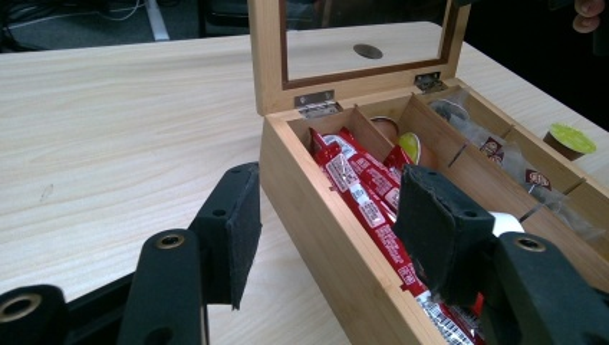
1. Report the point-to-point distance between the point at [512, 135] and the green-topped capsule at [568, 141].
About 5.3 inches
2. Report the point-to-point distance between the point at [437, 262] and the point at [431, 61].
About 11.2 inches
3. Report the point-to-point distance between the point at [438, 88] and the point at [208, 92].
About 9.9 inches
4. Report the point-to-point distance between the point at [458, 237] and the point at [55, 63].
About 17.2 inches
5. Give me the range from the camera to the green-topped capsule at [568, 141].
About 14.2 inches
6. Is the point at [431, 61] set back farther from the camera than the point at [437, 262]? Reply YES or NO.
YES
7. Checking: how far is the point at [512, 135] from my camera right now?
About 11.4 inches
